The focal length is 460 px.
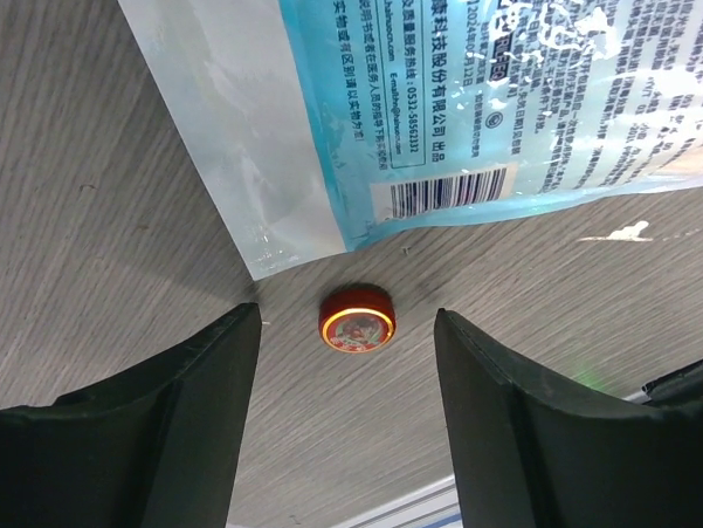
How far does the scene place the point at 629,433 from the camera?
0.046 meters

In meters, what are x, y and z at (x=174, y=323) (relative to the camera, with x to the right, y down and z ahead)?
(-0.061, 0.020, 0.157)

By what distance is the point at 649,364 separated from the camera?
0.642 ft

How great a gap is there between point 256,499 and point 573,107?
0.291 metres

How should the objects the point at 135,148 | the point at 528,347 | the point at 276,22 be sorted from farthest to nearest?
the point at 528,347 > the point at 135,148 > the point at 276,22

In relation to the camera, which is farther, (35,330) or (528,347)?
(528,347)

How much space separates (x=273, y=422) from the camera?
0.704 feet

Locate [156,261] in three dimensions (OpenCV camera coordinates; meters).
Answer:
(-0.058, -0.001, 0.135)

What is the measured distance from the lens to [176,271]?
5.45 inches

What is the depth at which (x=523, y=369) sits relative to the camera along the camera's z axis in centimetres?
9.2

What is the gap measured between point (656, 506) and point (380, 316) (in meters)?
0.103

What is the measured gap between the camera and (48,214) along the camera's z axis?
0.121m

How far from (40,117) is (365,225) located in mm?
78

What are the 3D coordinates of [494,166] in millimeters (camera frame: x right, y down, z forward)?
(31, -21, 99)

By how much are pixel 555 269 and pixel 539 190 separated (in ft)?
0.161

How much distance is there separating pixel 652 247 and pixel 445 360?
76 millimetres

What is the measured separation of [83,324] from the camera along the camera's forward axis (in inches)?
6.10

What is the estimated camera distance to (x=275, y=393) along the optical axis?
19.6 cm

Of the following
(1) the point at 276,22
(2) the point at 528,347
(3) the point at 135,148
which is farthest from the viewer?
(2) the point at 528,347

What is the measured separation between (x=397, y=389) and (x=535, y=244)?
92mm

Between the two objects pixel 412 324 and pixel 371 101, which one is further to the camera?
pixel 412 324

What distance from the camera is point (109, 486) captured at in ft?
0.198

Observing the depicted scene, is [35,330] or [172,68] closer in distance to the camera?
[172,68]
